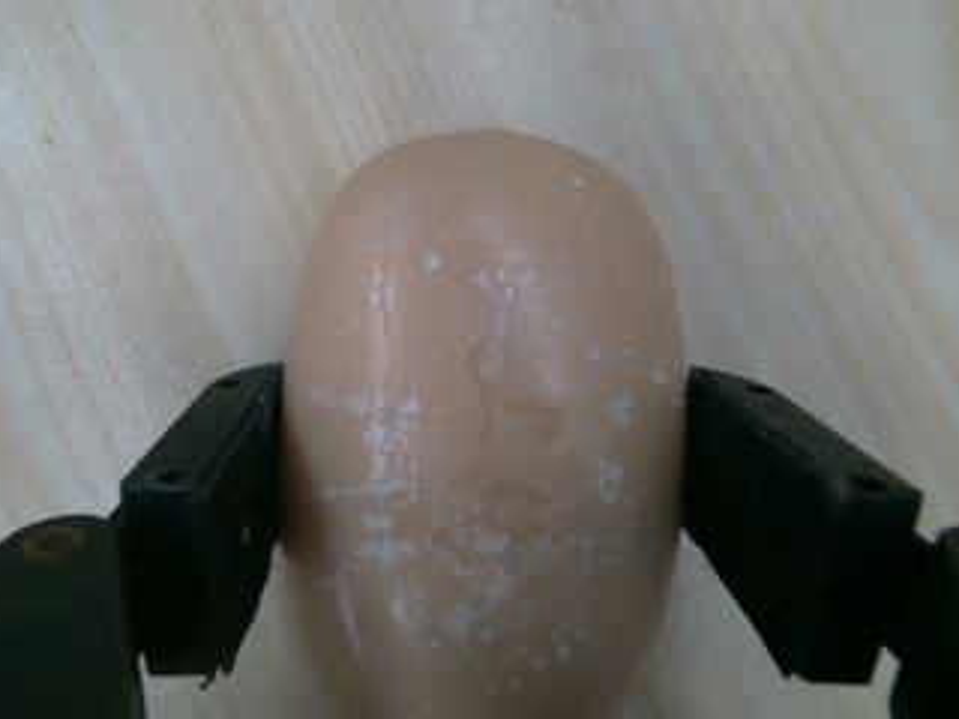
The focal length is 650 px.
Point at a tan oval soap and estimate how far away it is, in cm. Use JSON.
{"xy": [483, 393], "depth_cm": 7.2}
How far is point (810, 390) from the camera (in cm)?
11.7
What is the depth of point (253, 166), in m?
0.109
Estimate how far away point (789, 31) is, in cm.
11.6
